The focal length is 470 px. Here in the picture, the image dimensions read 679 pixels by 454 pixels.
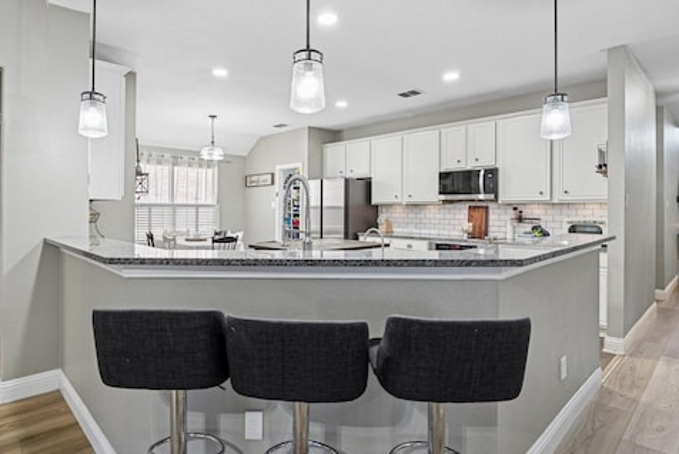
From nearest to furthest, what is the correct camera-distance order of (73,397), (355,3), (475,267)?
(475,267)
(73,397)
(355,3)

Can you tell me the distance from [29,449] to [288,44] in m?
3.27

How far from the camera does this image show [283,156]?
772cm

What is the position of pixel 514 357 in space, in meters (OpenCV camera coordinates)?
(0.50, 0.37, 1.38)

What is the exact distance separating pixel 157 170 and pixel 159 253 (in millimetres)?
6426

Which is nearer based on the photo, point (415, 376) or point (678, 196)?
point (415, 376)

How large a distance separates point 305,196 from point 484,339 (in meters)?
1.13

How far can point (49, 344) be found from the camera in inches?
115

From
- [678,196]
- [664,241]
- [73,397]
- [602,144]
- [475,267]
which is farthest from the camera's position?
[678,196]

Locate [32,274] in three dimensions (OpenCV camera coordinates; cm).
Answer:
(-197, 31, 284)

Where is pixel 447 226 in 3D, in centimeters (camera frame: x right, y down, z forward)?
(141, -1, 632)

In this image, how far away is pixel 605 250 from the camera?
4.34 m

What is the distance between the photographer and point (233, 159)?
8.60 meters

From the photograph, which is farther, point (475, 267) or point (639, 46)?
point (639, 46)

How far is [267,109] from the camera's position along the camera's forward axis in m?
6.14

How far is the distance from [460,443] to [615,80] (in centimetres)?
355

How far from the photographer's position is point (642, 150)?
4.86 metres

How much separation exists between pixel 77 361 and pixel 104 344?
145 cm

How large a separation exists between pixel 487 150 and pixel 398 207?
1.68 m

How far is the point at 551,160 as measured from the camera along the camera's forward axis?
200 inches

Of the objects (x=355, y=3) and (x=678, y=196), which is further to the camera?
(x=678, y=196)

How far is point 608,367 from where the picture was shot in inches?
148

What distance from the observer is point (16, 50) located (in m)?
2.77
